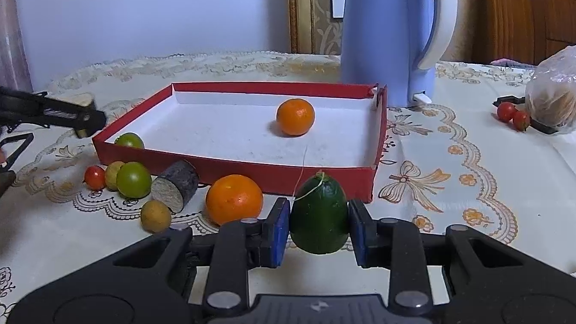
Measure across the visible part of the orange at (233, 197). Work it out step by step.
Physical size ≈ 4.5 cm
Edge pixels: (205, 203), (262, 192)
Size in the image = √((262 − 205)² + (203 − 192)²) = 58 px
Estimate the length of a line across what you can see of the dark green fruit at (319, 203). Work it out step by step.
Physical size ≈ 3.5 cm
Edge pixels: (319, 172), (319, 254)
Size in the image = 254 − 172 = 82 px
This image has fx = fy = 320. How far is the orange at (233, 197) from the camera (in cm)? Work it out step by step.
Depth = focal length × physical size ÷ size in the image = 320 × 4.5 ÷ 58 = 24.8 cm
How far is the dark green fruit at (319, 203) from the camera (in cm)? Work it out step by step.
Depth = focal length × physical size ÷ size in the image = 320 × 3.5 ÷ 82 = 13.7 cm
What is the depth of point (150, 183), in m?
0.271
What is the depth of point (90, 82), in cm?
62.8
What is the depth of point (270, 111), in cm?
43.0
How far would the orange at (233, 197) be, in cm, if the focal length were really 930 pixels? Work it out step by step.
Depth = focal length × physical size ÷ size in the image = 930 × 4.5 ÷ 58 = 72.2 cm
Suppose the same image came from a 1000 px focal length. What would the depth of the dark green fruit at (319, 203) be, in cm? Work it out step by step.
Depth = focal length × physical size ÷ size in the image = 1000 × 3.5 ÷ 82 = 42.7 cm
